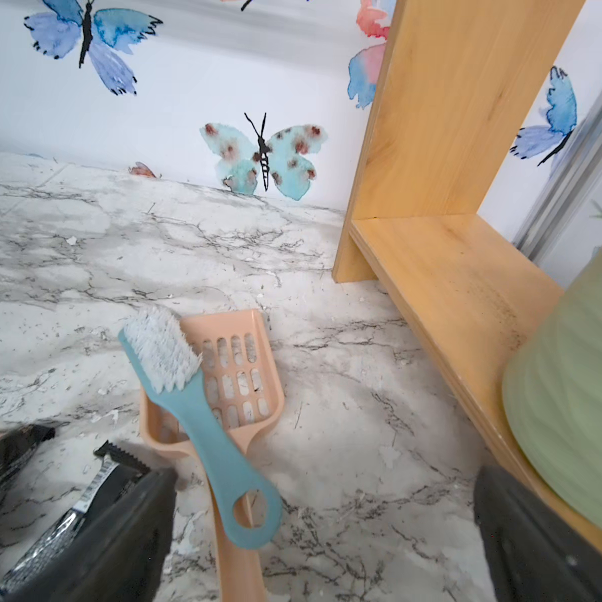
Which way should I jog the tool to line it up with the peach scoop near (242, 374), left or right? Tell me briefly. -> To reach the peach scoop near (242, 374), the hand has to go left.
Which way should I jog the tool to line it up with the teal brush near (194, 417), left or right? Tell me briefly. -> With the gripper as reference, the teal brush near (194, 417) sits to the left.
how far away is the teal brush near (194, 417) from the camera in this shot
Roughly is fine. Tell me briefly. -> The distance between the lens and the teal brush near (194, 417) is 20 centimetres.
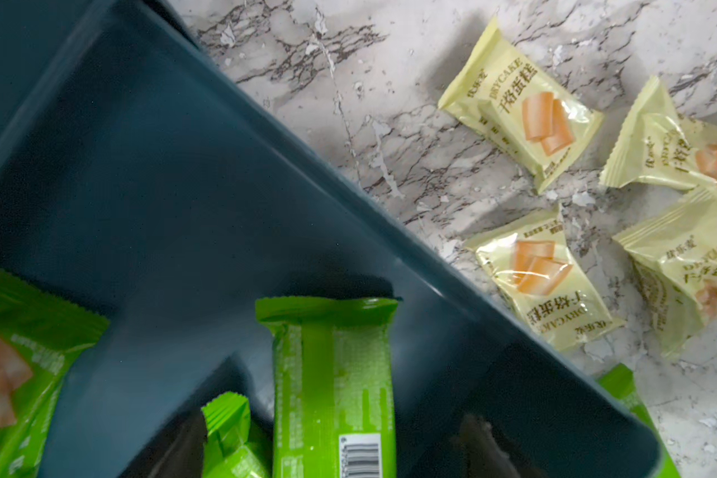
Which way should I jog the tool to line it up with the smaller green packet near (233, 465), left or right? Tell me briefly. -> To reach the smaller green packet near (233, 465), the hand has to go left.
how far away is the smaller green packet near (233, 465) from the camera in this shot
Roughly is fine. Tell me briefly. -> The distance between the lens and the smaller green packet near (233, 465) is 15 centimetres.
